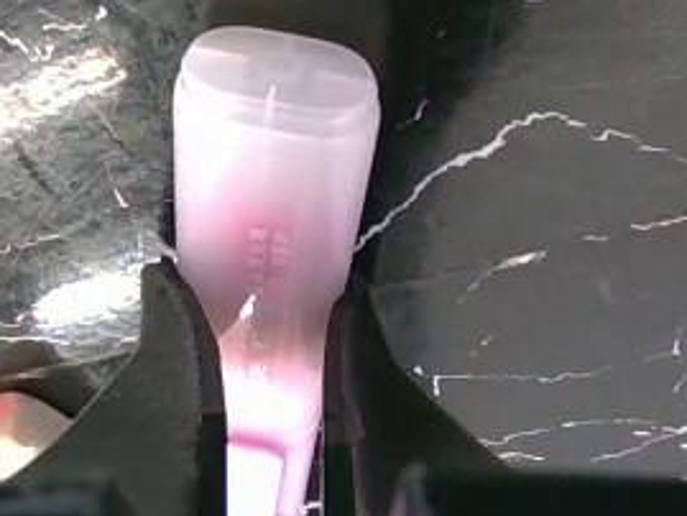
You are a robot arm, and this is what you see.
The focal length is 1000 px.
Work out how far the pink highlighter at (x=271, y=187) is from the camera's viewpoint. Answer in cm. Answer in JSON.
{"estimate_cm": 11.8}
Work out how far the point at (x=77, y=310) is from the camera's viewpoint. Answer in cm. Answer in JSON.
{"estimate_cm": 16.6}
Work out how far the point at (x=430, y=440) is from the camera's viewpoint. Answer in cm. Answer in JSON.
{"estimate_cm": 8.8}
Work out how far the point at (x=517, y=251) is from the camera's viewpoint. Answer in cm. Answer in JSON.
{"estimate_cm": 14.2}
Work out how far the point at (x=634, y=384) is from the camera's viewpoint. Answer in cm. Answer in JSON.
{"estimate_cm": 16.7}
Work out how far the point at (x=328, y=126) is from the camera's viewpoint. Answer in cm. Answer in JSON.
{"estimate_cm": 11.2}
